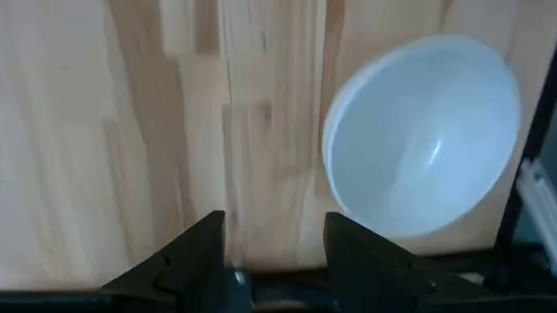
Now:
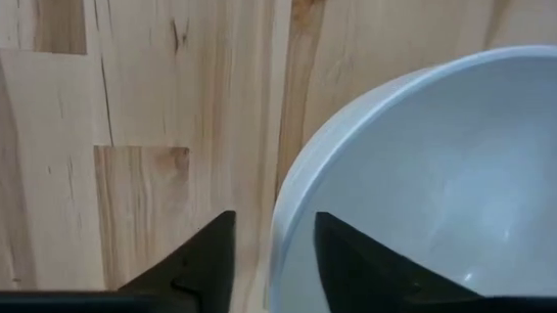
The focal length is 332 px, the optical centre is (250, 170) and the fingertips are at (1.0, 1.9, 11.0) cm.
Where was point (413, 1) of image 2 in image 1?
[394, 3]
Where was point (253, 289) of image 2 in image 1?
[308, 187]
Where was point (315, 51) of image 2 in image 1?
[339, 42]
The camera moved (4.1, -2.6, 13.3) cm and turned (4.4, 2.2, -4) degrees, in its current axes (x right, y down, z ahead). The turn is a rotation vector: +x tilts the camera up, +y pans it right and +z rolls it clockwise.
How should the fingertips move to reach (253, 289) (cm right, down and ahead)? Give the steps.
Same point in image 1: (308, 187)
Lens distortion: small
Corrected for the turn = (308, 187) rotated by (-4.4, -2.2, 4) degrees = (293, 216)
Parallax in y = 216 - 289 = -73 px
Pixels from centre = 216 - 170 = 46 px
Depth = (focal length * move down - pixels from centre * move ahead) / parallax = (332 * (-2.6) - 46 * 13.3) / (-73) = (-863.2 - 611.8) / (-73) = -1475 / (-73) = 20.2 cm
Right of the camera = (x - centre x) * depth / focal length = (253 - 250) * 20.2 / 332 = 0.2 cm
Down from the camera = (y - centre y) * depth / focal length = (289 - 170) * 20.2 / 332 = 7.2 cm
Offset = (right, down, depth) - fingertips = (0.2, 7.2, 20.2) - (1.0, 1.9, 11.0) = (-0.8, 5.3, 9.2) cm
Between the fingers? no
